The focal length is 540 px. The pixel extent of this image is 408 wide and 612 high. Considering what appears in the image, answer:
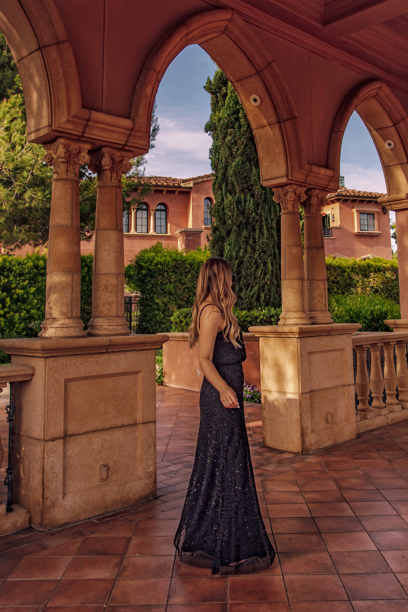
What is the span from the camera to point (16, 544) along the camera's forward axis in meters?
3.33

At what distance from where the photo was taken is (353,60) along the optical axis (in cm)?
583

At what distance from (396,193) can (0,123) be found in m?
10.0

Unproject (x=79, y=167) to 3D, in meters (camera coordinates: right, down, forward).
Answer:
(-0.90, -1.00, 3.87)

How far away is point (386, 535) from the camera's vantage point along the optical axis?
3.25 m

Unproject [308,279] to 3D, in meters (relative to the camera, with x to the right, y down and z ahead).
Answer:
(1.14, -0.29, 5.75)

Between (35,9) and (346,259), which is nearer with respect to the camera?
(35,9)

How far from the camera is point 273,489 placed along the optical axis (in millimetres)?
4156

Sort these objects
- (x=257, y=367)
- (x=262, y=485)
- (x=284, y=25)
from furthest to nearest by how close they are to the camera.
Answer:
(x=257, y=367) → (x=284, y=25) → (x=262, y=485)

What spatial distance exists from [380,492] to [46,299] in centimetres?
281

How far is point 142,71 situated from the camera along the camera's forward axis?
4128mm

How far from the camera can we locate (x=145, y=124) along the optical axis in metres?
4.13

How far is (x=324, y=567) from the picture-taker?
9.45ft

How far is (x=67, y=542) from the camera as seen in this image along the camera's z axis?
10.9 feet

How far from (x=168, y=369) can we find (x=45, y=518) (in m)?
6.66

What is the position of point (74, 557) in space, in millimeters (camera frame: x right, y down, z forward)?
(-723, 1405, 3106)

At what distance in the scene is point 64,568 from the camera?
2973 mm

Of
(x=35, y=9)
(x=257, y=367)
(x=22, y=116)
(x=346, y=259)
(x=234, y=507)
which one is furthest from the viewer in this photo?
(x=346, y=259)

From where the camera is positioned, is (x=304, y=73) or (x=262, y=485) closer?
(x=262, y=485)

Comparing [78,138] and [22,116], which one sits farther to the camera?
[22,116]

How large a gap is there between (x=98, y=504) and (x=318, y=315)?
2.94 metres

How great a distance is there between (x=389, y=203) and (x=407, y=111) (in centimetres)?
120

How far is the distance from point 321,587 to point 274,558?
37 cm
